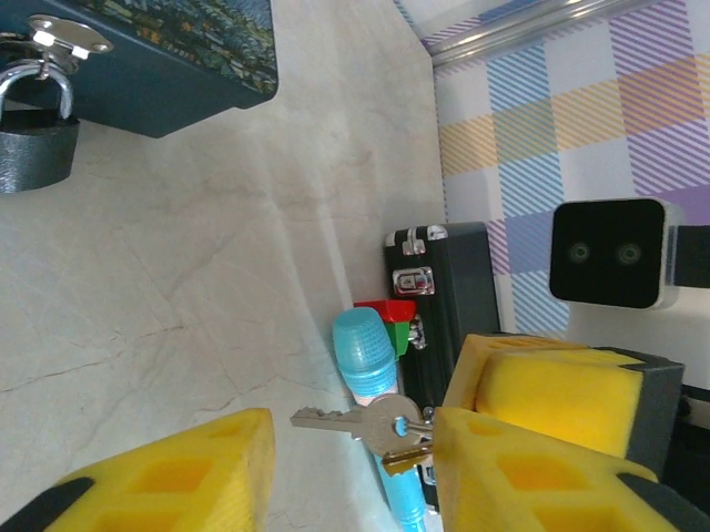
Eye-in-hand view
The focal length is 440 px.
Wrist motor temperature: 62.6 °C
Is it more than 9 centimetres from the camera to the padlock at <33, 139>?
Yes
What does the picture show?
A robot gripper with yellow fingers holds keys above a pale marbled surface, with a padlocked dark box, a small black case and a camera nearby.
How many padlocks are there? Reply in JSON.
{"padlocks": 1}
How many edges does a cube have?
12 edges
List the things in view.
Padlock, dark box, keys, black case, blue plastic object, camera, yellow gripper fingers
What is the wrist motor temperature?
62.6 °C
